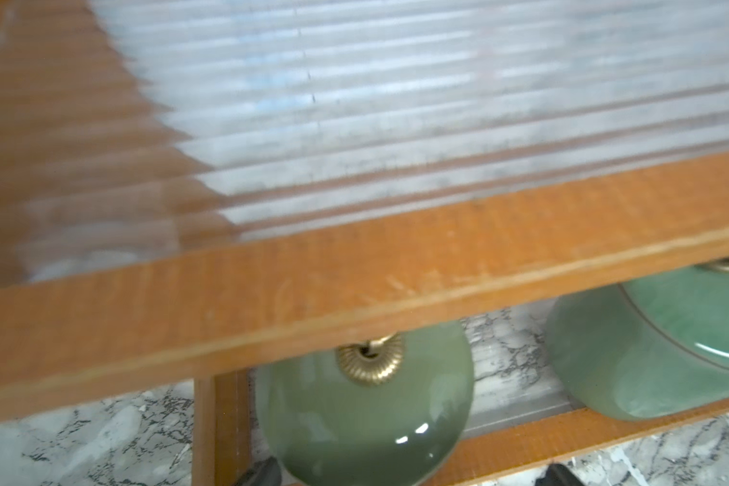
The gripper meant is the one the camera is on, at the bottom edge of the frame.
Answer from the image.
how much further forward from the gripper tips to the sage green canister located at column 666, row 342
Answer in cm.
~2.8 cm
In which lateral direction, left or right, does the sage green canister located at column 666, row 342 sit relative to the gripper?
right
